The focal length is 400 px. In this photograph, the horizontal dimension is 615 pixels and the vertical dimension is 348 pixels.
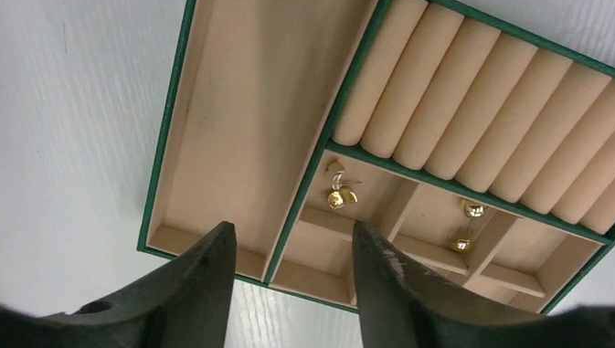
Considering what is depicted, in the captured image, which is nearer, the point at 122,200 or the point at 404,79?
the point at 404,79

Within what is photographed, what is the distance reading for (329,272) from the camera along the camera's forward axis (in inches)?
8.75

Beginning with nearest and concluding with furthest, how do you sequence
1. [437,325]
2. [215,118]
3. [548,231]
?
[437,325] < [215,118] < [548,231]

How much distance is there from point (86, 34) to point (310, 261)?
0.508ft

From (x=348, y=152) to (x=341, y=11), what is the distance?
57 millimetres

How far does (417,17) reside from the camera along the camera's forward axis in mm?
147

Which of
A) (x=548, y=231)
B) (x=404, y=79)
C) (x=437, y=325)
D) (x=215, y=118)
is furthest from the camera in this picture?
(x=548, y=231)

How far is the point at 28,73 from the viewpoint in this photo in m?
0.177

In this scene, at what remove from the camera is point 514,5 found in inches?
6.35

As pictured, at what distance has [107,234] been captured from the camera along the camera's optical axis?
219 millimetres

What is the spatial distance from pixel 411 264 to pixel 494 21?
0.098 metres

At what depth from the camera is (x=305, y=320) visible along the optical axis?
247 mm

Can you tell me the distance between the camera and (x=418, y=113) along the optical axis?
16.5 centimetres

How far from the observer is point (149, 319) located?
0.206 ft

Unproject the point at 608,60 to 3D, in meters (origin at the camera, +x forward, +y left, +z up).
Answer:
(0.171, -0.128, 0.048)

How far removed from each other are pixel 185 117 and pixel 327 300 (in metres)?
0.119

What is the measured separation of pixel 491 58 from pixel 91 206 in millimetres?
207

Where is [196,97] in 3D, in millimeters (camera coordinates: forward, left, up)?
(178, 50, 35)

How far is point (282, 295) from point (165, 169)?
0.108 m

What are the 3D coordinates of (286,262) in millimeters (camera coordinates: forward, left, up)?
(218, 12, -49)

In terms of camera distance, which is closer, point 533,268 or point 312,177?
point 312,177

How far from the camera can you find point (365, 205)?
201 mm

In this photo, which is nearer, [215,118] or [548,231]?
[215,118]
